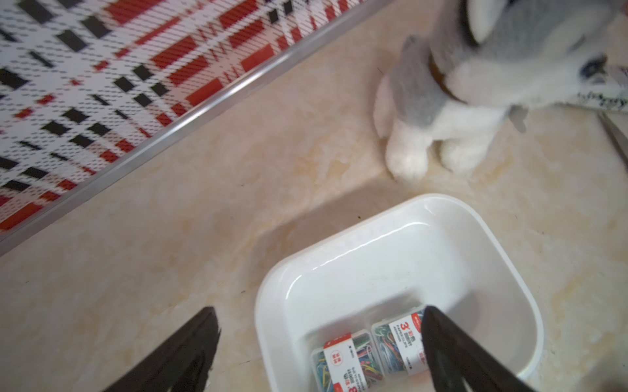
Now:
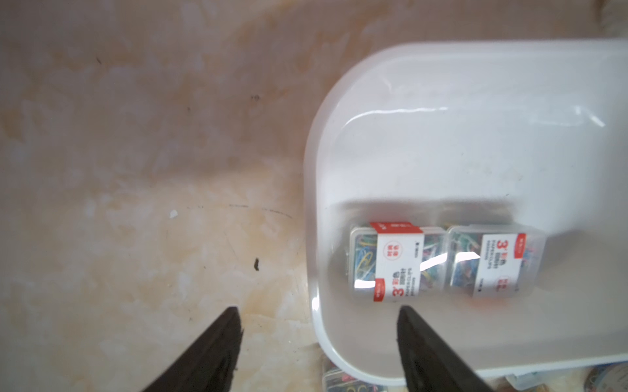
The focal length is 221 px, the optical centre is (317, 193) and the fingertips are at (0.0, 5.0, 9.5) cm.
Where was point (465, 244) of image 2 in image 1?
[385, 334]
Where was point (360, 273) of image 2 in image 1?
[326, 385]
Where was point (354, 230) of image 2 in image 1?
[312, 353]
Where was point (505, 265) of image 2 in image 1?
[416, 340]
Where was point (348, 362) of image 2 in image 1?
out of view
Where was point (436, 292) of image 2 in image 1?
[385, 382]
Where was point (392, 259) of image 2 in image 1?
[338, 365]
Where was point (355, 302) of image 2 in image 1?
out of view
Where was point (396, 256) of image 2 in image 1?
[340, 361]
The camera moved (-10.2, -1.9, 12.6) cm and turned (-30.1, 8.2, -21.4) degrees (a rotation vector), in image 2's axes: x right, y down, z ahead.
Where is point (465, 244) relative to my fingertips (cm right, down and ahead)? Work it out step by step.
Match in image 1: (385, 334)
Lens distortion: small
Corrected for the turn = (385, 334) rotated by (30.1, -8.2, 21.4) degrees = (317, 210)
Shift in x = 317 - 465 = -148 px
Pixels from centre = 317 - 317 = 0 px
Depth = (focal length * move right - pixels from centre * move ahead) / shift = (221 * (-10.2) - 0 * 12.6) / (-148) = (-2254.2 - 0) / (-148) = -2254.2 / (-148) = 15.2 cm
Right of the camera ~ 10.2 cm
Down from the camera ~ 3.3 cm
Offset = (right, down, depth) - fingertips = (10.2, 3.3, 15.2) - (0.0, 5.0, 9.5) = (10.2, -1.7, 5.7) cm
Between the fingers? no
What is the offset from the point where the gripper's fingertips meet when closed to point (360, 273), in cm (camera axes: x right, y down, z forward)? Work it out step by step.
Match in image 1: (326, 385)
Lens distortion: small
Corrected for the turn = (326, 385) rotated by (30.1, -8.2, 21.4) degrees = (259, 227)
Shift in x = 259 - 360 = -101 px
Pixels from centre = 259 - 317 = -58 px
Depth = (focal length * move right - pixels from centre * move ahead) / shift = (221 * (-10.2) - (-58) * 12.6) / (-101) = (-2254.2 - (-730.8)) / (-101) = -1523.4 / (-101) = 15.1 cm
Right of the camera ~ 2.9 cm
Down from the camera ~ 5.1 cm
Offset = (right, down, depth) - fingertips = (2.9, 5.1, 15.1) - (0.0, 5.0, 9.5) = (2.9, 0.1, 5.6) cm
Between the fingers? no
